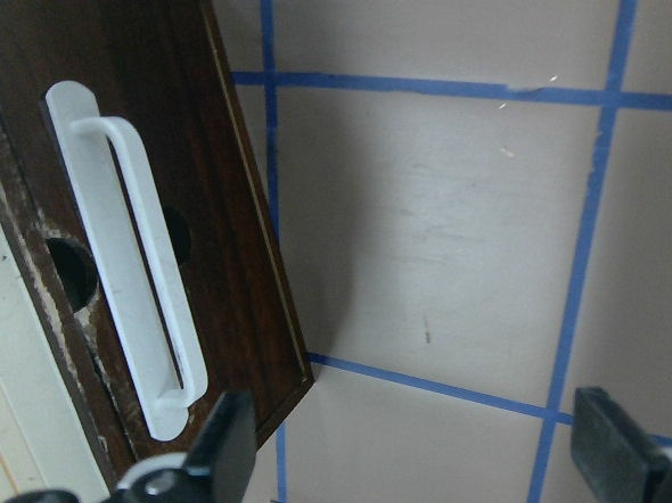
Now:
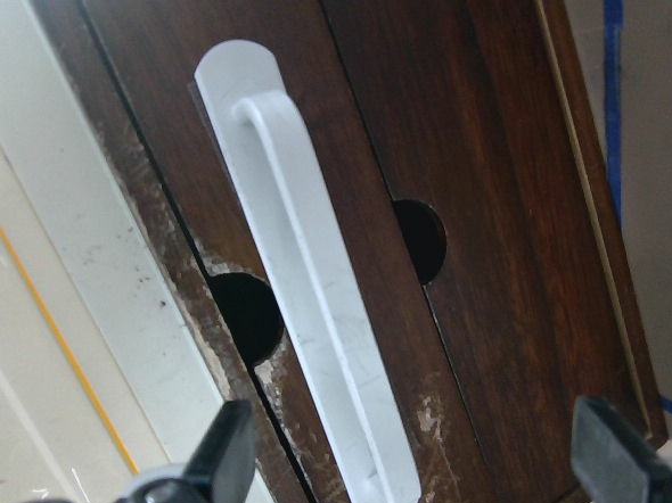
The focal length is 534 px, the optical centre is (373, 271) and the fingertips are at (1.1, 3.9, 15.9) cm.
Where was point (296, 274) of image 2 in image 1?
[113, 241]
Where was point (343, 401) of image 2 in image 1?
[142, 339]
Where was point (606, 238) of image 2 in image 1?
[272, 250]
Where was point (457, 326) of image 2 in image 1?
[200, 296]
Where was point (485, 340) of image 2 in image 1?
[216, 307]
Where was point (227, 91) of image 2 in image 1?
[67, 112]
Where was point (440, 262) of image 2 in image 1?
[188, 252]
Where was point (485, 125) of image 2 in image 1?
[208, 170]
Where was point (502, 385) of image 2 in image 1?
[227, 339]
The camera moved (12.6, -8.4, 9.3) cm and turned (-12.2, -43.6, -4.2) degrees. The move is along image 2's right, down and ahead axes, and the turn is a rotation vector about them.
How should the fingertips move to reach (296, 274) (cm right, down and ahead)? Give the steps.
Match in image 1: (113, 241)
Lens distortion: small
Corrected for the turn = (113, 241) rotated by (12.2, 43.6, 4.2) degrees = (550, 120)
Disparity in x = 550 - 296 = 254 px
Pixels from centre = 550 - 373 = 177 px
Depth = (focal length * move right - pixels from centre * move ahead) / disparity = (534 * 12.6 - 177 * 9.3) / 254 = (6728.4 - 1646.1) / 254 = 5082.3 / 254 = 20.0 cm
Right of the camera = (x - centre x) * depth / focal length = (296 - 373) * 20.0 / 534 = -2.9 cm
Down from the camera = (y - centre y) * depth / focal length = (274 - 271) * 20.0 / 534 = 0.1 cm
Offset = (right, down, depth) - fingertips = (-2.9, 0.1, 20.0) - (1.1, 3.9, 15.9) = (-4.0, -3.8, 4.1) cm
Is that point where the fingertips would close? no
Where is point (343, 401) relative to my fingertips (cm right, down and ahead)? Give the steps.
Match in image 1: (142, 339)
Lens distortion: small
Corrected for the turn = (142, 339) rotated by (12.2, 43.6, 4.2) degrees = (571, 218)
Disparity in x = 571 - 343 = 228 px
Pixels from centre = 571 - 373 = 198 px
Depth = (focal length * move right - pixels from centre * move ahead) / disparity = (534 * 12.6 - 198 * 9.3) / 228 = (6728.4 - 1841.4) / 228 = 4887 / 228 = 21.4 cm
Right of the camera = (x - centre x) * depth / focal length = (343 - 373) * 21.4 / 534 = -1.2 cm
Down from the camera = (y - centre y) * depth / focal length = (401 - 271) * 21.4 / 534 = 5.2 cm
Offset = (right, down, depth) - fingertips = (-1.2, 5.2, 21.4) - (1.1, 3.9, 15.9) = (-2.3, 1.3, 5.5) cm
Is that point where the fingertips would close? no
